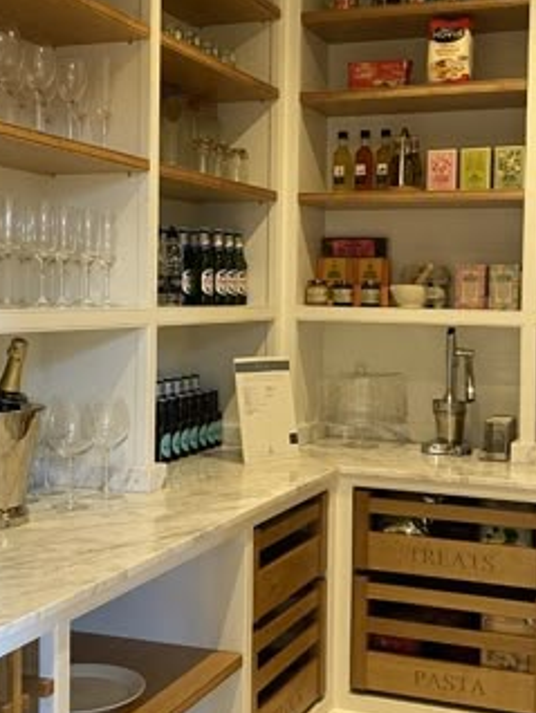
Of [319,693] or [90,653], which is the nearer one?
[90,653]

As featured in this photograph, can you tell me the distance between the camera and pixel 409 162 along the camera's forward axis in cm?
347

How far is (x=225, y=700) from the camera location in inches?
101

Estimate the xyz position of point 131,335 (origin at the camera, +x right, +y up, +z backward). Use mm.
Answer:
(-345, 54, -2692)

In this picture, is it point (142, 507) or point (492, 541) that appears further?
point (492, 541)

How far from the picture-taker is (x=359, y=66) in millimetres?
3513

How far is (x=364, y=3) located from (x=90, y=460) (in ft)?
6.12

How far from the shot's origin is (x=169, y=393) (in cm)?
320

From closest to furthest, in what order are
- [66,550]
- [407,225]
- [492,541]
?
[66,550] < [492,541] < [407,225]

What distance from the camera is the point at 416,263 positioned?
3.67 m

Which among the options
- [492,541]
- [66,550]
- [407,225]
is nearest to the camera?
[66,550]

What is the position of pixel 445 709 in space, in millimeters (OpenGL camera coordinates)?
(511, -1018, -3077)

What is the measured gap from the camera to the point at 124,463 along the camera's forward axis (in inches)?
106

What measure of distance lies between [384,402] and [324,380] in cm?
26

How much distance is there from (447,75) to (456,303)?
73 centimetres

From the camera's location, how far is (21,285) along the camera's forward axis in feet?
8.27

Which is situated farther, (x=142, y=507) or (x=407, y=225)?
(x=407, y=225)

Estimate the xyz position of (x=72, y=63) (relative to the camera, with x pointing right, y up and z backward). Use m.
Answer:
(-0.47, 0.71, -2.57)

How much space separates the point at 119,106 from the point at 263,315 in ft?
3.11

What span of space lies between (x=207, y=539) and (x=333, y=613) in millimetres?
986

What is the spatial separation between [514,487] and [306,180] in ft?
4.14

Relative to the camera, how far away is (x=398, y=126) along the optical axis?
3.67m

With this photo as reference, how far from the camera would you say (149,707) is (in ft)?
7.19
